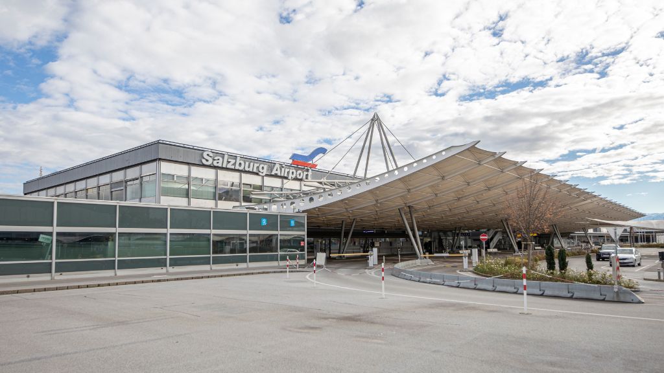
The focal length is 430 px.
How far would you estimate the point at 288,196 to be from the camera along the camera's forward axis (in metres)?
47.6

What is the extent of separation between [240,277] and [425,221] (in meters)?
41.4

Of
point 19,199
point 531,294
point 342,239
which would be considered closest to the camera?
point 531,294

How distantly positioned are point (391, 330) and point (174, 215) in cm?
1979

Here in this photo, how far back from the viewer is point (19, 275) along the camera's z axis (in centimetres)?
1944

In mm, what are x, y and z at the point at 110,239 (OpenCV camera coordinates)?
(-11570, 2761, 22547)

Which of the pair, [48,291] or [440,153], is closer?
[48,291]

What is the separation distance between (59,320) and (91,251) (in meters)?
13.2

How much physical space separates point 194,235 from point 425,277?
1404 centimetres

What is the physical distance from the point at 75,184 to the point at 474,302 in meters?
48.1

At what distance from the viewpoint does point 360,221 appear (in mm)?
53125

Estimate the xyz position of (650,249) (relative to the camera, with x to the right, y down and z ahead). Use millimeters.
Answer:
(55554, 11043, 75375)

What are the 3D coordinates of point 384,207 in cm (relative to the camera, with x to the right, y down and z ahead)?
(519, 210, 4291)

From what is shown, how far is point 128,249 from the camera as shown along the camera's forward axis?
23.3m

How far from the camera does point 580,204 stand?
59.7m

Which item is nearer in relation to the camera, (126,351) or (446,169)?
(126,351)

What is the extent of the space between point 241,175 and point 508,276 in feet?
102

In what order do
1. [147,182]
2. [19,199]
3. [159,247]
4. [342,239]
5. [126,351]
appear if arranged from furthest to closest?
[342,239]
[147,182]
[159,247]
[19,199]
[126,351]

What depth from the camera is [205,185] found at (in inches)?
1668

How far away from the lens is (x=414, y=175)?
31953 mm

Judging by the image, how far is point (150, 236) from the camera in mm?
24297

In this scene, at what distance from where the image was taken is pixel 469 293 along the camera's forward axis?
17031mm
